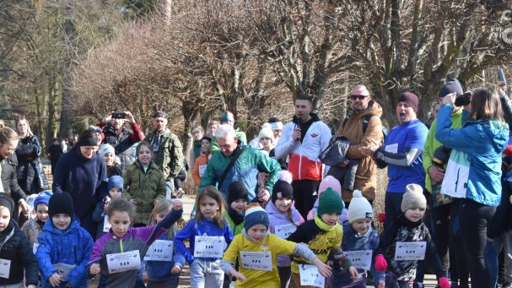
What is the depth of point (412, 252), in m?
8.70
